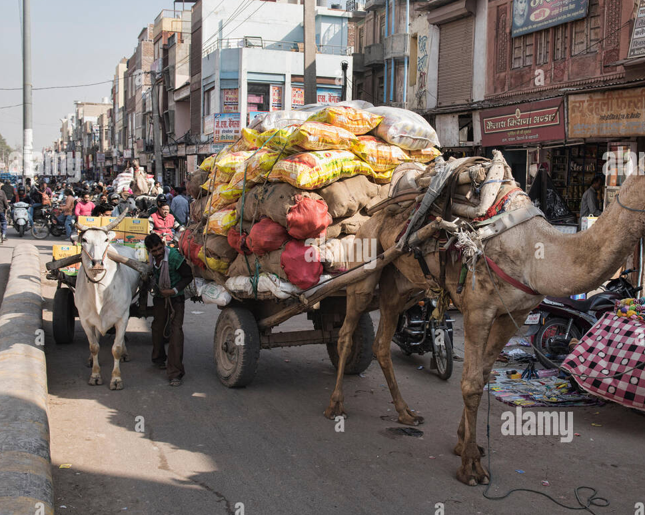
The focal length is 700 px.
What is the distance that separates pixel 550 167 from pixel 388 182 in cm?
1058

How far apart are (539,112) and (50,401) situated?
12600 mm

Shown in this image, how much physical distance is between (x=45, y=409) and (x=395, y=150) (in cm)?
438

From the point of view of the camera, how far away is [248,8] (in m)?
39.8

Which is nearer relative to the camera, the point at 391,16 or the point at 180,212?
the point at 180,212

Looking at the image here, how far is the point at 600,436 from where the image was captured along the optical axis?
6830 millimetres

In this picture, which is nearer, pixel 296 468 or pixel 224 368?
pixel 296 468

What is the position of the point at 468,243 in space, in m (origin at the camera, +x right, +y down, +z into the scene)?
(1.14, -0.11, 5.41)

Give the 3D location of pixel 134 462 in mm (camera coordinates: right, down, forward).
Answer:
(-1630, 1779, 6026)

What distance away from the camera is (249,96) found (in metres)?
37.1

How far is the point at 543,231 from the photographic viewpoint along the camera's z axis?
17.4ft

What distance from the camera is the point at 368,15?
41840 millimetres

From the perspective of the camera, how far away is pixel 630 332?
23.0ft

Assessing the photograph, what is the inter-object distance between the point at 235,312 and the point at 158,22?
179ft

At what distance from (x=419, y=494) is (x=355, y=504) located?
0.54 metres

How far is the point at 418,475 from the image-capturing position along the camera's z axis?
573cm

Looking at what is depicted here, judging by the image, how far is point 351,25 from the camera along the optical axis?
138ft

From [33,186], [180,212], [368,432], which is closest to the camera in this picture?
[368,432]

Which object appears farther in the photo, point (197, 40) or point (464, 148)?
point (197, 40)

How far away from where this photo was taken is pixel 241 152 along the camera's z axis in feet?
29.0

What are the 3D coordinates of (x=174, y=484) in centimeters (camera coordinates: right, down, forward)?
(-119, 182, 556)

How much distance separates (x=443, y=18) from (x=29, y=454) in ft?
63.4

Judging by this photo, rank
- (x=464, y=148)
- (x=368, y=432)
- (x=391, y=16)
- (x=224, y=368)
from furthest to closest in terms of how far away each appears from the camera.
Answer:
(x=391, y=16)
(x=464, y=148)
(x=224, y=368)
(x=368, y=432)
